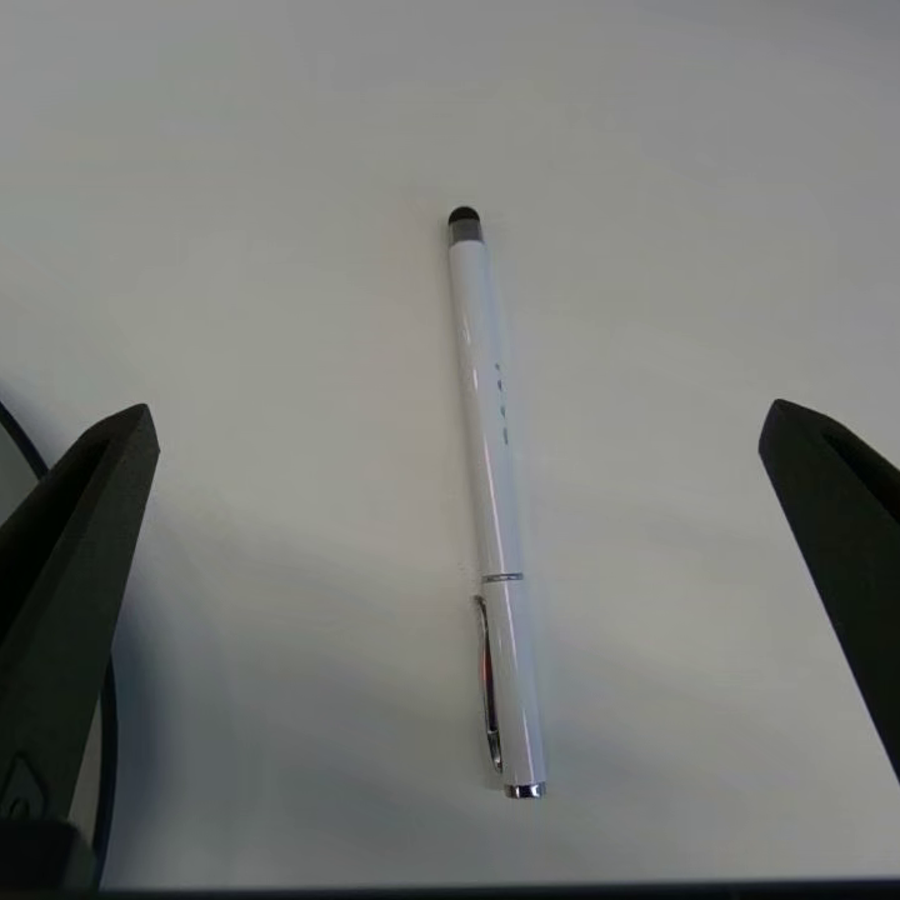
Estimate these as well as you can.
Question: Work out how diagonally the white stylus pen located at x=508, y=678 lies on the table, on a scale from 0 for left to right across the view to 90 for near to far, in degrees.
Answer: 85 deg

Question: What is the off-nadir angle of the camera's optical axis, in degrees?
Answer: 13 deg

